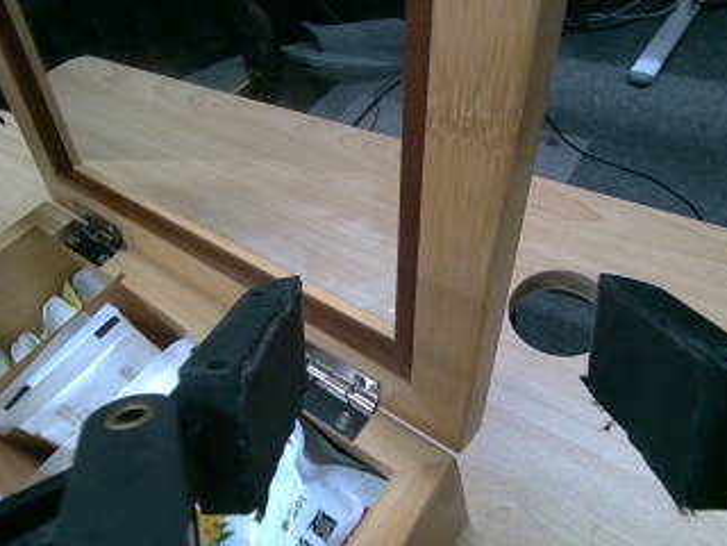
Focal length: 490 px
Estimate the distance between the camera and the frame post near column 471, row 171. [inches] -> 3.5 in
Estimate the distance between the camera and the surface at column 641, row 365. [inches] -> 3.1 in
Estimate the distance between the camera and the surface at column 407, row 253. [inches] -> 4.4 in
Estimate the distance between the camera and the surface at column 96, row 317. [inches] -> 7.8 in
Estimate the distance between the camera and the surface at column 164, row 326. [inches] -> 8.4 in
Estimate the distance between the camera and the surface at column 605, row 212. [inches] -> 10.4 in
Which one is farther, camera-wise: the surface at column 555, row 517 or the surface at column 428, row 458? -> the surface at column 555, row 517
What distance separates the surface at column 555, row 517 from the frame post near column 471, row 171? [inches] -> 6.0 in
